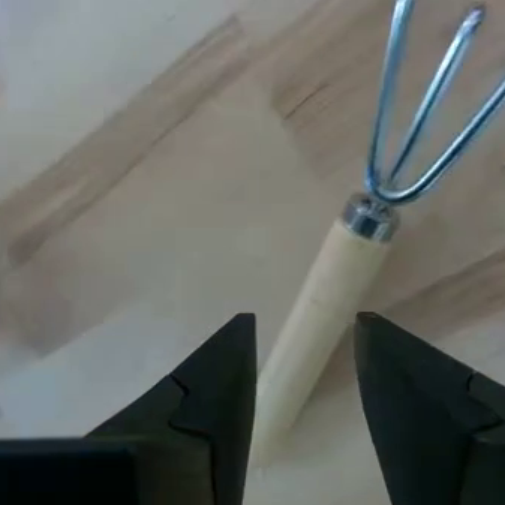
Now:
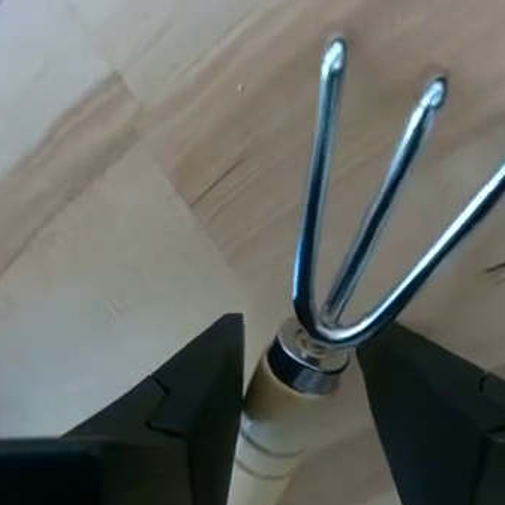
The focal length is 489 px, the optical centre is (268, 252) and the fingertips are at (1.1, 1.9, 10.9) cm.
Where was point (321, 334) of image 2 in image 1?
[383, 196]
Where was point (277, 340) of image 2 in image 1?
[350, 204]
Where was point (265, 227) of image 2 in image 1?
[341, 135]
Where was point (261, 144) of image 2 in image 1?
[343, 70]
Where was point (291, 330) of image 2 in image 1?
[358, 199]
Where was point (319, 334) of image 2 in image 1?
[382, 196]
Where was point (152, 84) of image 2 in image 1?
[261, 24]
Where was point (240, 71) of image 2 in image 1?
[332, 13]
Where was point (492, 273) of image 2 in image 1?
out of view
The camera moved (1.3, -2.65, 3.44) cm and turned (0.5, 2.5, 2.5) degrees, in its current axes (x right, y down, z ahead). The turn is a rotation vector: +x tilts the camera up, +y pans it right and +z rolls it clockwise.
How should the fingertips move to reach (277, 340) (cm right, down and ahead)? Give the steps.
Match in image 1: (350, 204)
Lens distortion: small
Corrected for the turn = (350, 204) rotated by (-0.5, -2.5, -2.5) degrees = (326, 206)
Disparity in y = 206 - 340 = -134 px
Pixels from centre = 206 - 252 = -46 px
Depth = (focal length × move down - pixels from centre × move ahead) / disparity = (489 × (-2.65) - (-46) × 3.44) / (-134) = (-1295.85 - (-158.24)) / (-134) = -1137.61 / (-134) = 8.5 cm
Right of the camera = (x - centre x) × depth / focal length = (277 - 268) × 8.5 / 489 = 0.2 cm
Down from the camera = (y - centre y) × depth / focal length = (340 - 252) × 8.5 / 489 = 1.5 cm
From the fingertips = (right, down, depth) - fingertips = (0.2, 1.5, 8.5) - (1.1, 1.9, 10.9) = (-0.9, -0.4, -2.4) cm
Between the fingers? maybe
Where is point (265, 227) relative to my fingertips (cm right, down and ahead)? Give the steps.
Match in image 1: (341, 135)
Lens distortion: small
Corrected for the turn = (341, 135) rotated by (-0.5, -2.5, -2.5) degrees = (314, 138)
Disparity in y = 138 - 227 = -89 px
Pixels from centre = 138 - 252 = -114 px
Depth = (focal length × move down - pixels from centre × move ahead) / disparity = (489 × (-2.65) - (-114) × 3.44) / (-89) = (-1295.85 - (-392.16)) / (-89) = -903.69 / (-89) = 10.2 cm
Right of the camera = (x - centre x) × depth / focal length = (265 - 268) × 10.2 / 489 = -0.1 cm
Down from the camera = (y - centre y) × depth / focal length = (227 - 252) × 10.2 / 489 = -0.5 cm
From the fingertips = (right, down, depth) - fingertips = (-0.1, -0.5, 10.2) - (1.1, 1.9, 10.9) = (-1.2, -2.4, -0.7) cm
Between the fingers? no
